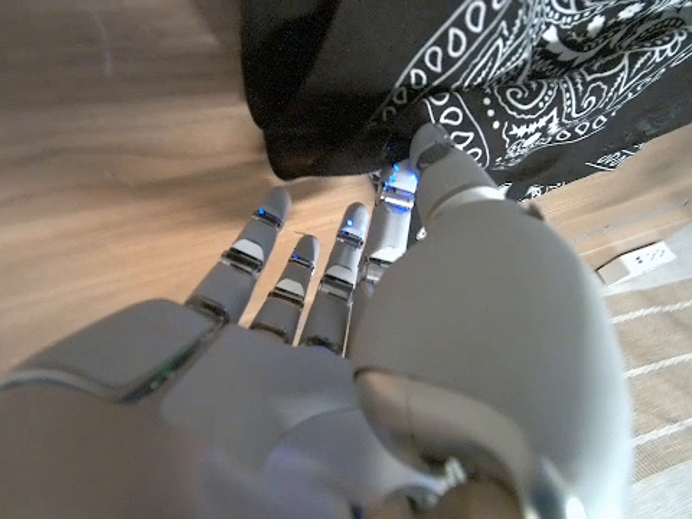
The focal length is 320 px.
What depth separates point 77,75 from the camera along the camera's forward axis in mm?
131

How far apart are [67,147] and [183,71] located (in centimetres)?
6.4

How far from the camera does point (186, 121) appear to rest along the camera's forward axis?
0.161m

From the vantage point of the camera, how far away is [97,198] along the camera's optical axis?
0.592ft

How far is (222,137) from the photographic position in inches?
6.93

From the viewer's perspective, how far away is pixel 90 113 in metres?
0.143

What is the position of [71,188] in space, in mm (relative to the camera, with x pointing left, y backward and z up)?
(139, -170, 33)

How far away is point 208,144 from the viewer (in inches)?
6.97

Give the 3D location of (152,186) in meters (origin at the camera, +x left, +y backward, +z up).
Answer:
(0.109, -0.187, 0.037)

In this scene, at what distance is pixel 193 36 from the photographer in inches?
5.25

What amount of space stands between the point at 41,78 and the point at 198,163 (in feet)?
0.220

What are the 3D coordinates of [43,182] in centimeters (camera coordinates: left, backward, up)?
(14.5, -16.2, 3.4)

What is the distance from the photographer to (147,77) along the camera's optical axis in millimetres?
139

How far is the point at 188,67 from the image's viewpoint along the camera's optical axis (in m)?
0.141
